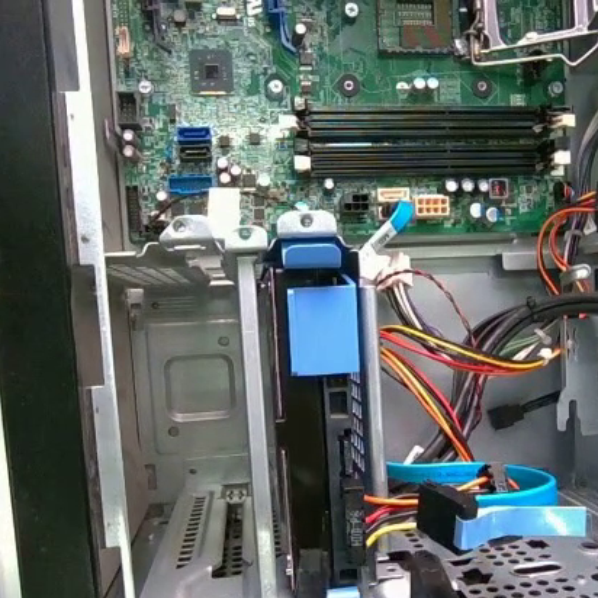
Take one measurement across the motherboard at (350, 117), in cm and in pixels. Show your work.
Real size ≈ 23.3 cm
Endpoints: (118, 122), (556, 113)
Size in pixels = √((556 − 118)² + (122 − 113)²) = 438 px
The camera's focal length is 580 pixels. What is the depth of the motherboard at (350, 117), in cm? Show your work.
Distance from the camera = focal length × real size / size in pixels = 580 × 23.3 / 438 = 30.9 cm
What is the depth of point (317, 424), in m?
0.178
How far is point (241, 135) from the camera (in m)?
0.303
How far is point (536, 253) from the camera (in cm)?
33.4
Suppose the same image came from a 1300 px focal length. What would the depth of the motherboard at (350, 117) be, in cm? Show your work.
Distance from the camera = focal length × real size / size in pixels = 1300 × 23.3 / 438 = 69.2 cm
